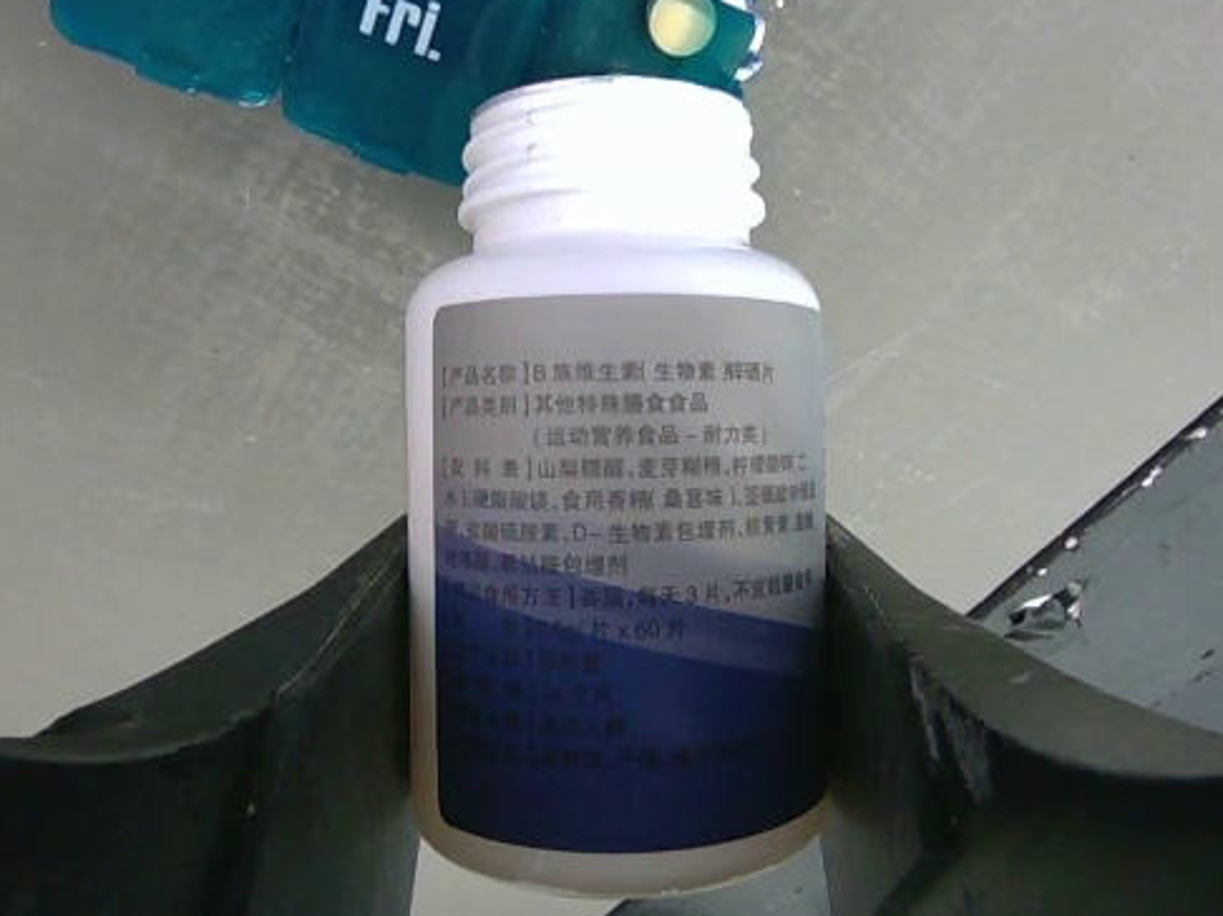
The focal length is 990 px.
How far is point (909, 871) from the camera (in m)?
0.088
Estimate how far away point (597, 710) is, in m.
0.097
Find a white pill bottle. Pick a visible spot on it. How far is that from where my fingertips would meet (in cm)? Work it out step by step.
Where the fingertips would meet: pixel (620, 536), depth: about 14.9 cm
White pill bottle: pixel (615, 368), depth: about 9.8 cm
Ahead = object depth - fingertip depth = 9.8 - 14.9 = -5.1 cm
Right of the fingertips: about -0.1 cm
Down from the fingertips: about -2.3 cm
Distance = sqrt(ahead^2 + right^2 + down^2) = sqrt((-5.1)^2 + (-0.1)^2 + (-2.3)^2) = 5.6 cm
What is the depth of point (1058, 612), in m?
0.241
